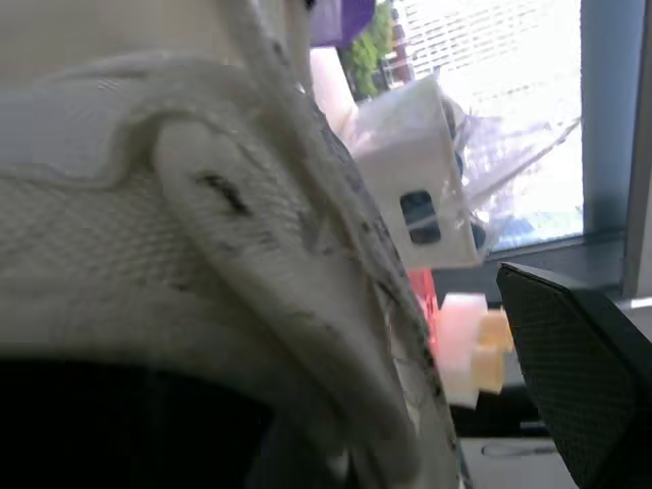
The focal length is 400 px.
The camera sees the point at (591, 366) at a depth of 67 millimeters.
The Euclidean distance from the point at (603, 300) to the point at (602, 384) measures 17 millimeters.
The point at (591, 366) and the point at (594, 327) sit about 6 millimeters from each other.
From the point at (390, 449) to the point at (510, 297) it is 50 millimeters.
